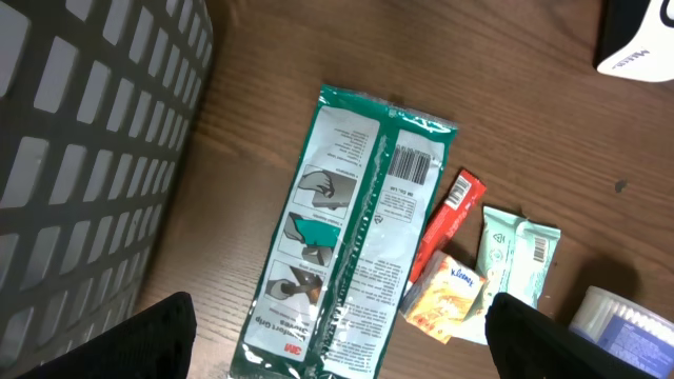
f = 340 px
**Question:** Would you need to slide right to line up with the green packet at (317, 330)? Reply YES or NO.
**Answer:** NO.

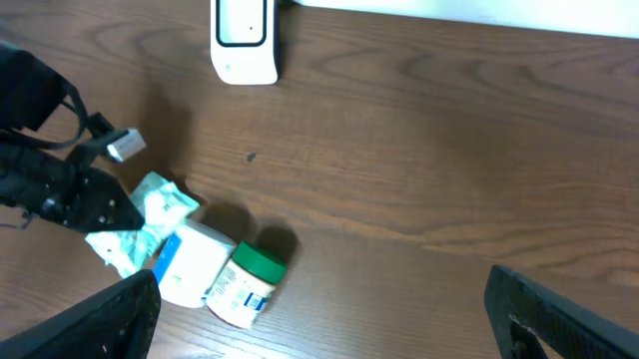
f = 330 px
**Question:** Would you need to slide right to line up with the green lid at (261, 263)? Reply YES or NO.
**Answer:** NO.

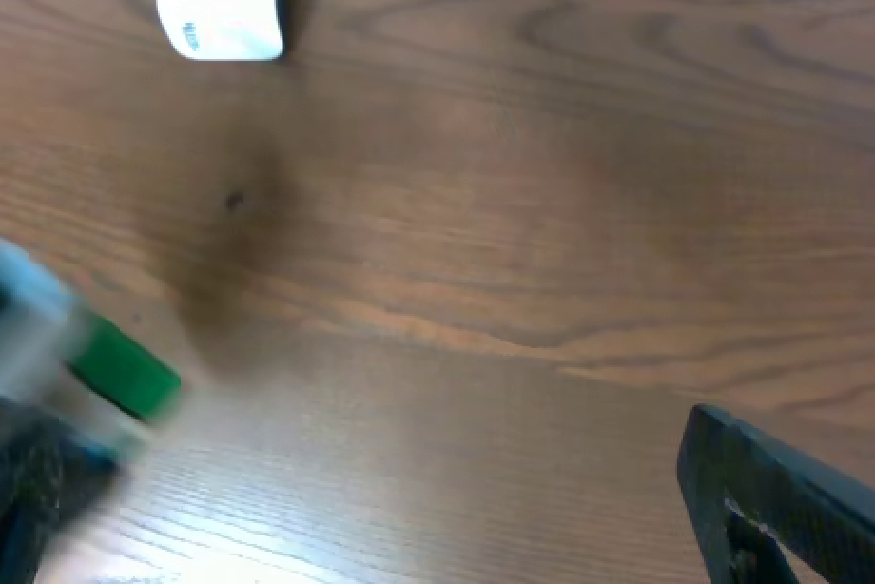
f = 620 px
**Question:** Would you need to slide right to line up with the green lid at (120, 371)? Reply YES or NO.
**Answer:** NO.

